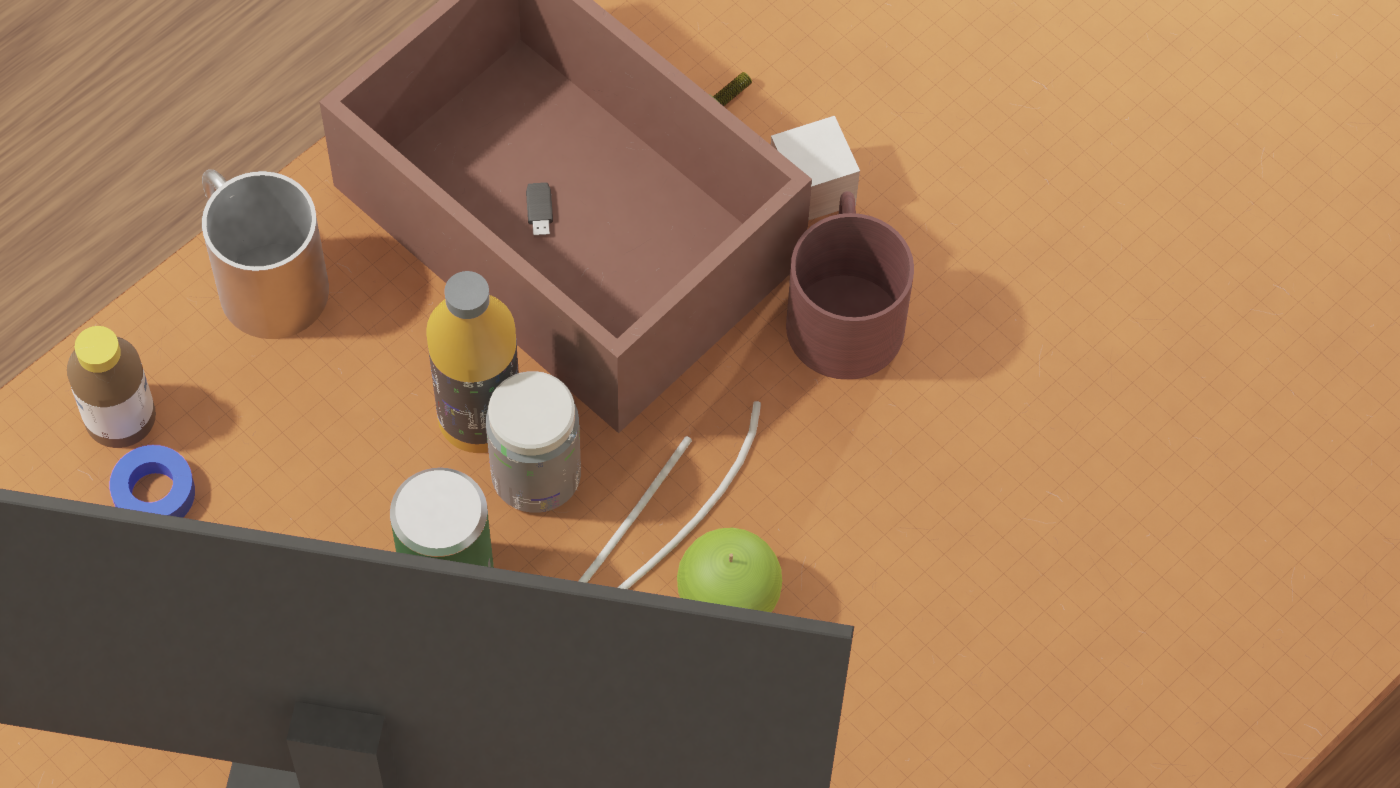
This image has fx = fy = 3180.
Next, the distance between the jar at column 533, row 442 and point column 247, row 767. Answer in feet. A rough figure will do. The jar at column 533, row 442 and point column 247, row 767 are 1 foot apart.
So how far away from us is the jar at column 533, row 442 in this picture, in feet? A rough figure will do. The image puts the jar at column 533, row 442 at a depth of 7 feet.
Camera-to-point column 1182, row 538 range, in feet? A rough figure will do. The camera sees point column 1182, row 538 at a depth of 7 feet.
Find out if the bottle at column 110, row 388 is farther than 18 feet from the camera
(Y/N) N
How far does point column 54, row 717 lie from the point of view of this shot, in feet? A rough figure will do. Point column 54, row 717 lies at roughly 7 feet from the camera.
